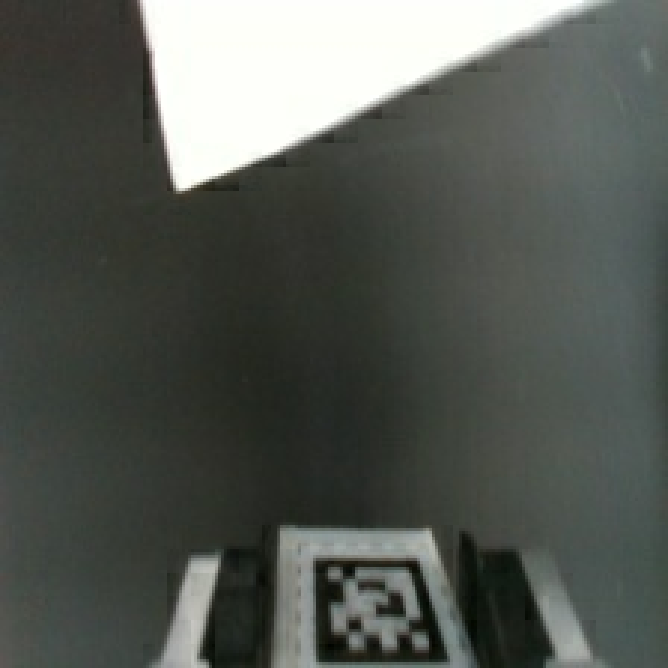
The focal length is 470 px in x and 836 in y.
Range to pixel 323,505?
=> ~11.2 centimeters
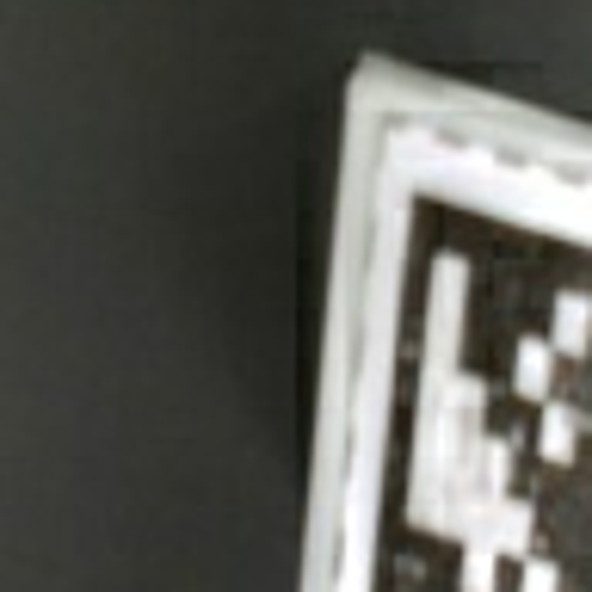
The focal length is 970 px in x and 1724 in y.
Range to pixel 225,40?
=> ~10.5 centimeters
